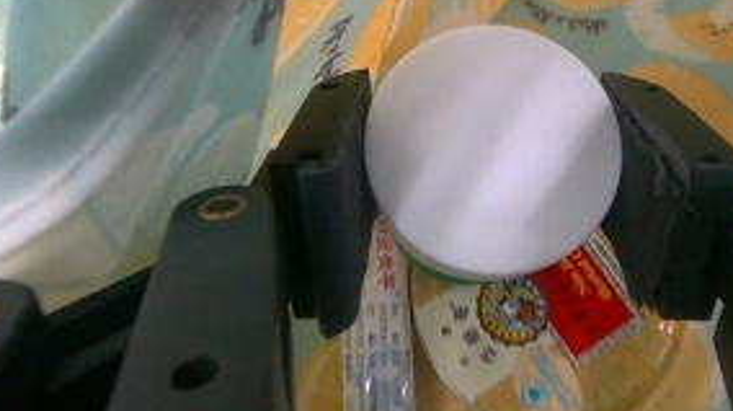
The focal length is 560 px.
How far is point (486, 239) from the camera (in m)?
0.079
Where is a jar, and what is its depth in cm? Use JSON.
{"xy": [491, 171], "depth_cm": 8.0}
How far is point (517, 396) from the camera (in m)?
0.132
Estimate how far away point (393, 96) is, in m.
0.084
